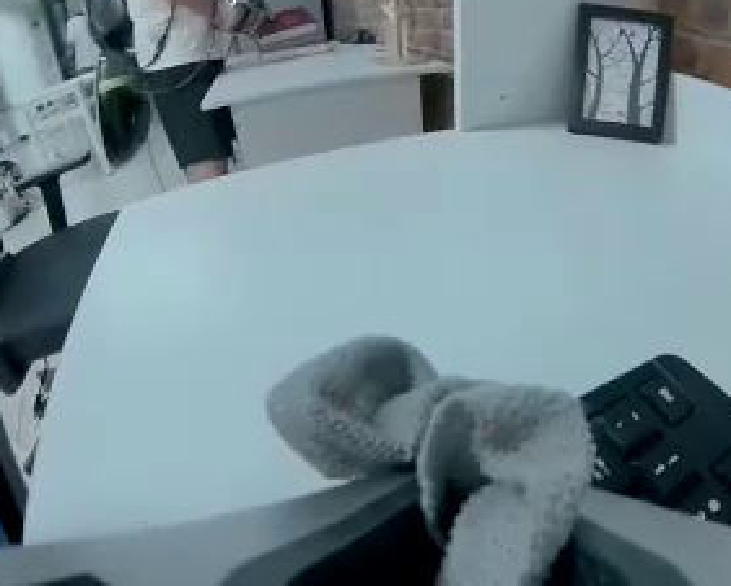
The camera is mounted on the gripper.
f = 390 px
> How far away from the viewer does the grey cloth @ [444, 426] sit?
3.3 inches
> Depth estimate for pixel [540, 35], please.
14.3 inches
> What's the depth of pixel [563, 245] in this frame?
8.8 inches
